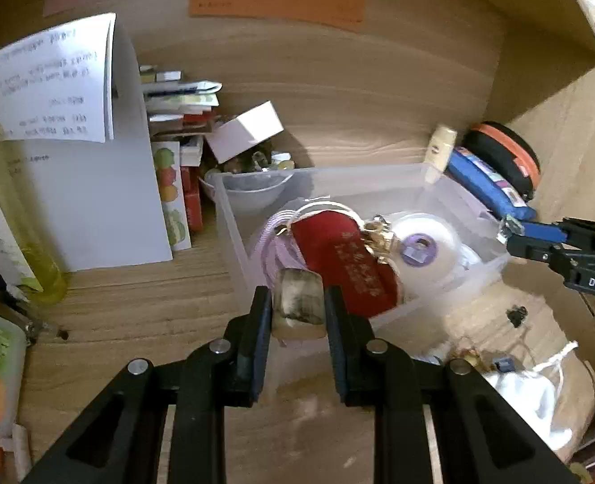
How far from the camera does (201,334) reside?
0.642 ft

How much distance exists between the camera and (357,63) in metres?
0.293

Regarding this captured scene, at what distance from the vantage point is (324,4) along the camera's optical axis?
8.95 inches

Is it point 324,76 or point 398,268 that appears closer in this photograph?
point 398,268

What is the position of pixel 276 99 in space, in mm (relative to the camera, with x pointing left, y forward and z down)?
(26, 299, -170)

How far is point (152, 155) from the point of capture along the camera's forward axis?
0.191m

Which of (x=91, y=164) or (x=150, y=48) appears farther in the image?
(x=150, y=48)

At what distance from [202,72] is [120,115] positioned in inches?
5.73

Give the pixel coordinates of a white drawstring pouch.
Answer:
(528, 396)

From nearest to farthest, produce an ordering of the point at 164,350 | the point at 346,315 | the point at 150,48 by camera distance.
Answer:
the point at 346,315 < the point at 164,350 < the point at 150,48

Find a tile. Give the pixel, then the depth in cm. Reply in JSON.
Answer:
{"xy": [300, 305], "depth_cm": 11.8}

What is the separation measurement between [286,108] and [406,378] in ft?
1.052

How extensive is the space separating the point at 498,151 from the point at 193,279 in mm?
468

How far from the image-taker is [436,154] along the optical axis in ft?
1.275

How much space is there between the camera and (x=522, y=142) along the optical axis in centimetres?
31.3

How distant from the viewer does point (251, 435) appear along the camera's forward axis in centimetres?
14.5

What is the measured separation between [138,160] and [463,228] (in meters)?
0.328

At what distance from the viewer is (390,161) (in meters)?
0.423

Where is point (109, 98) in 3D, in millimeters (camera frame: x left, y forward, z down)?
(95, 100, -70)
